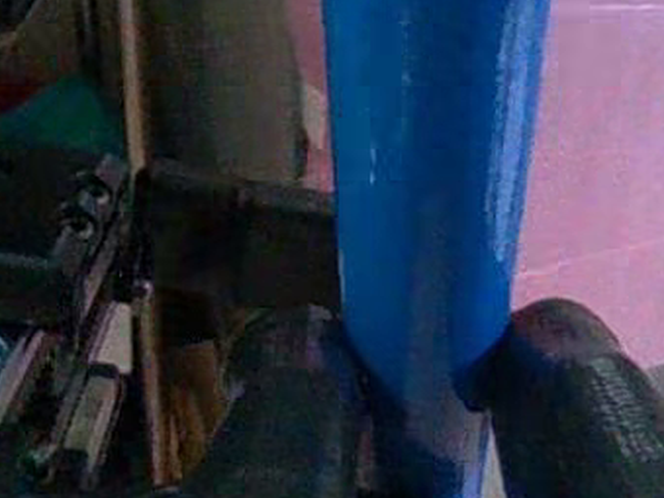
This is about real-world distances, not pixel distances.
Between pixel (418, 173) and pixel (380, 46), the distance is 1.2 centimeters.
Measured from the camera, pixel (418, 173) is 7.6 centimeters away.
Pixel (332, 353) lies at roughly 8.9 centimeters from the camera.
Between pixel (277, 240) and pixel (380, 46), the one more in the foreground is pixel (380, 46).
